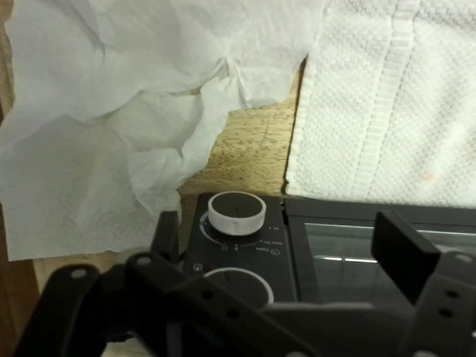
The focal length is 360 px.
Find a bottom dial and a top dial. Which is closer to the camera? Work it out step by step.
Bottom dial: at (237, 213), depth ≈ 25.8 cm
Top dial: at (243, 286), depth ≈ 19.6 cm
Comparison: 19.6 < 25.8
Answer: top dial
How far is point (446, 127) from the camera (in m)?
0.300
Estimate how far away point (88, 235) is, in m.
0.363
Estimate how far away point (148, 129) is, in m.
0.294
